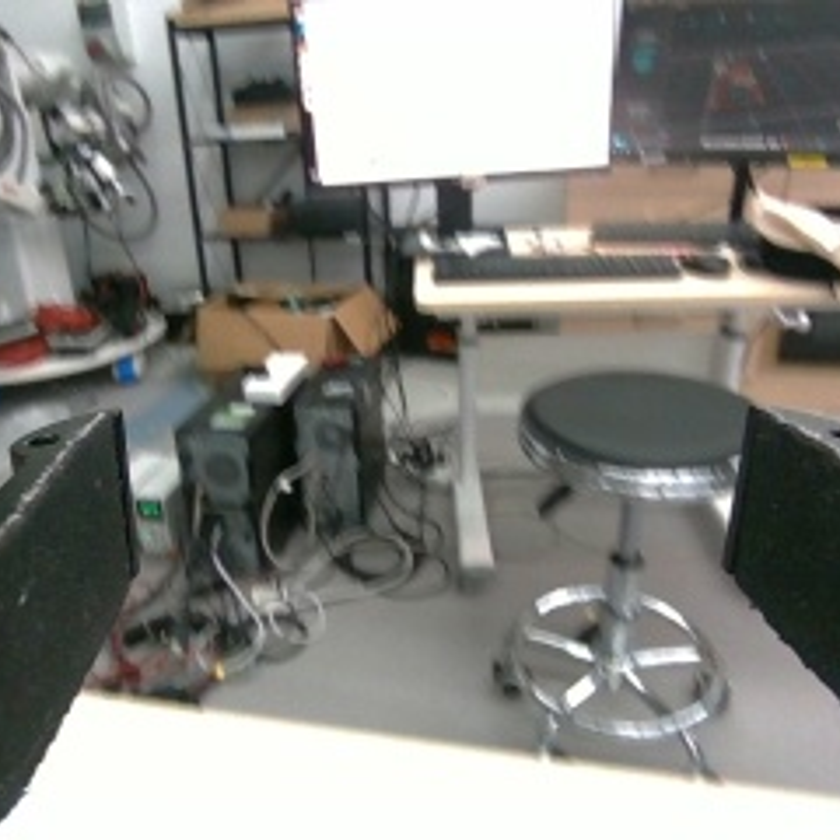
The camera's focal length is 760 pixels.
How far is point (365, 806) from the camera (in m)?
0.397
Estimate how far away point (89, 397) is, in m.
2.787
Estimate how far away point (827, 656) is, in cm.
8.6
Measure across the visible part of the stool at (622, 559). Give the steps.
True size ≈ 56.8 cm
Endpoints: (607, 731), (639, 372)
Size in the image = sqrt((639 - 607)^2 + (731 - 372)^2) = 360 px
